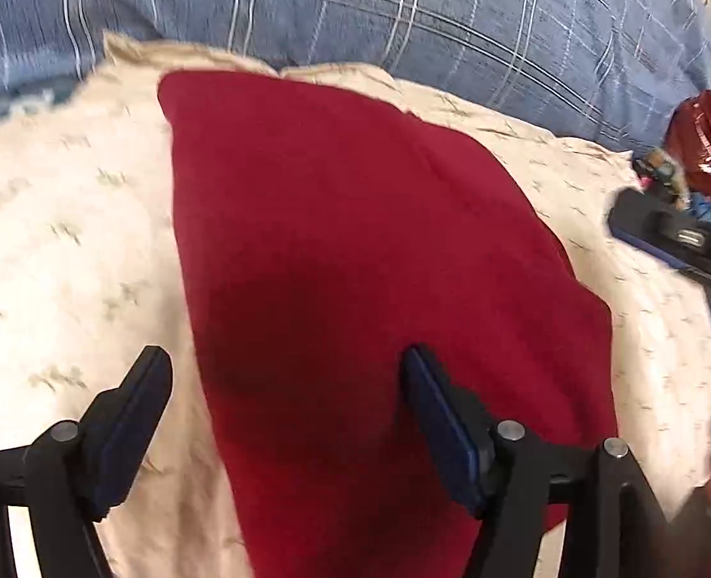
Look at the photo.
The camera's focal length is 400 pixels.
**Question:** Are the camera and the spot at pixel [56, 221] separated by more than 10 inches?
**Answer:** Nope

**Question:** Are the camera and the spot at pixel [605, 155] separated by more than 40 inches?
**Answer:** Nope

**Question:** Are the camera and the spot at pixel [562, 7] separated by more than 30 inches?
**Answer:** Nope

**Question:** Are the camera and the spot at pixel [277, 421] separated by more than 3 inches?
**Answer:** Yep

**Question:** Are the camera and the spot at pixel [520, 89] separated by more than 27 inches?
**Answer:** Nope

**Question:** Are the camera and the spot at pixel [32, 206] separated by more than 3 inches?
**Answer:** Yep

